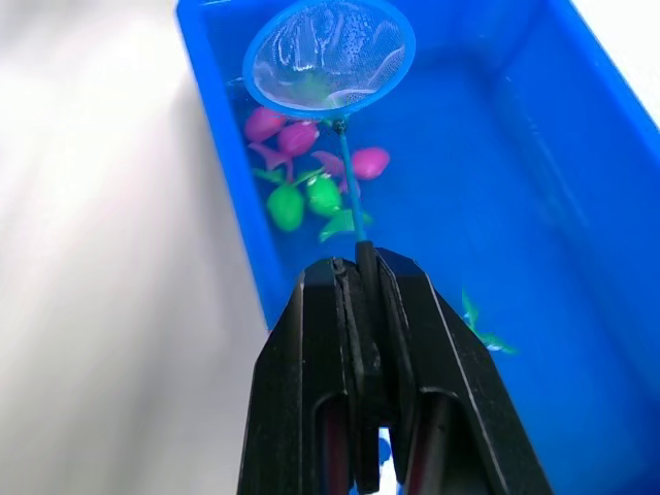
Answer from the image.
Please verify whether the lens is less than 10 cm from pixel (110, 397). Answer yes or no. No.
Please verify whether the lens is less than 50 cm from pixel (194, 310). Answer yes or no. Yes.
Please verify whether the lens is less than 4 cm from pixel (383, 396). Answer yes or no. No.
Please verify whether the lens is less than 10 cm from pixel (84, 286). Answer yes or no. No.
